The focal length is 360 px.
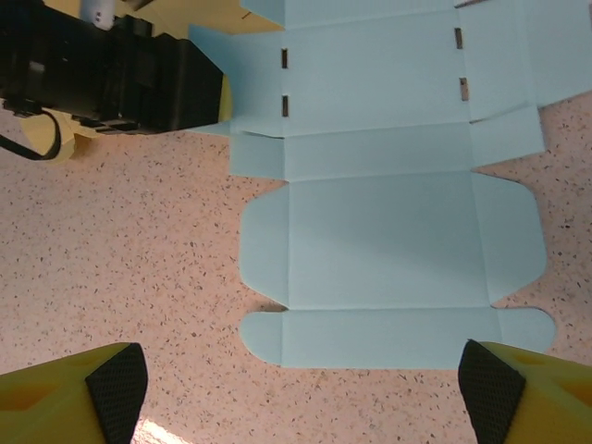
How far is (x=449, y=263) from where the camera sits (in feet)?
0.847

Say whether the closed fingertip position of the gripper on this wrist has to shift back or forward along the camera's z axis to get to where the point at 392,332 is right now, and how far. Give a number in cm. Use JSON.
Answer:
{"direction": "forward", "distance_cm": 16.0}

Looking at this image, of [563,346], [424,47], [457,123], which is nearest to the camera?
[563,346]

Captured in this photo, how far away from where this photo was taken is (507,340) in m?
0.236

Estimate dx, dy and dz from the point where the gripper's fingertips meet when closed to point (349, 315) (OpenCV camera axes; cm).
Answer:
(3.6, 3.1, 17.0)

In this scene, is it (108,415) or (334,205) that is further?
(334,205)

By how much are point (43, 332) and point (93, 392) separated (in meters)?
0.310

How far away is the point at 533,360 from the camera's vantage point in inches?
3.02

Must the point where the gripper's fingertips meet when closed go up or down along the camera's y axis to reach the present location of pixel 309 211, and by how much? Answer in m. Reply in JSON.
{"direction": "up", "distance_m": 0.046}

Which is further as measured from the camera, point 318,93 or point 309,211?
point 318,93

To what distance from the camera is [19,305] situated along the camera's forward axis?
1.079 feet

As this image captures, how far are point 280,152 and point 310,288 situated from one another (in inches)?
4.75

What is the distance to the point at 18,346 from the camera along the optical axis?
0.317 m

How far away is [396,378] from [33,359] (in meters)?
0.302

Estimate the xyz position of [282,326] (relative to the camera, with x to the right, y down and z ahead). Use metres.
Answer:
(-0.011, 0.076, 0.271)

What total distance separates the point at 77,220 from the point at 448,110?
1.140ft

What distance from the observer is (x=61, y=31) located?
0.197 meters

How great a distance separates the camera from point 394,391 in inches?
9.54

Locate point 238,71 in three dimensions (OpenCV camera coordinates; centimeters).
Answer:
(-5.6, -14.5, 33.9)

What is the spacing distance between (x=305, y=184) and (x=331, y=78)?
0.343ft

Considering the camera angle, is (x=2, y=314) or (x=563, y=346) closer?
(x=563, y=346)

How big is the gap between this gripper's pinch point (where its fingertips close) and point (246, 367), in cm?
19.3

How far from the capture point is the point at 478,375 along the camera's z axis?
0.276ft

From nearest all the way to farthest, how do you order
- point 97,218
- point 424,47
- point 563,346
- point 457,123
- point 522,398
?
point 522,398
point 563,346
point 457,123
point 424,47
point 97,218

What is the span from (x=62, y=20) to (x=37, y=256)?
0.232 meters

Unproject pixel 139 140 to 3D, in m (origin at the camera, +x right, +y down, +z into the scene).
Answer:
(-0.156, -0.084, 0.355)

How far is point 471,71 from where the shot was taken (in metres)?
0.297
